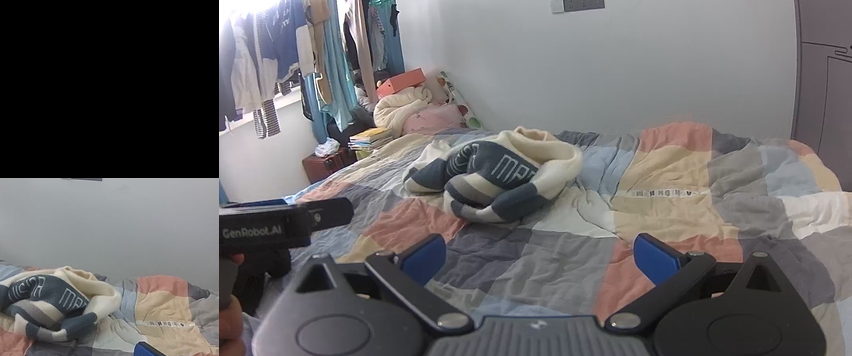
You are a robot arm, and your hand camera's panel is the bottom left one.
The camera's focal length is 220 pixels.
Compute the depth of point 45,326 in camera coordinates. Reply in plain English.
Point 45,326 has a depth from the camera of 0.53 metres.
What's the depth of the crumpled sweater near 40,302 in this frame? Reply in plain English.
From where the picture was taken, the crumpled sweater near 40,302 is about 0.56 metres away.
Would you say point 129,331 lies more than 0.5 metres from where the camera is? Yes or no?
yes
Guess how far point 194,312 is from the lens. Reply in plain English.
From the lens, point 194,312 is about 0.80 metres away.
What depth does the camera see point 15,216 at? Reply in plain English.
The camera's distance to point 15,216 comes out to 1.88 metres.
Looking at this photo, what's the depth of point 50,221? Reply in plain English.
Measured from the camera, point 50,221 is 1.89 metres away.
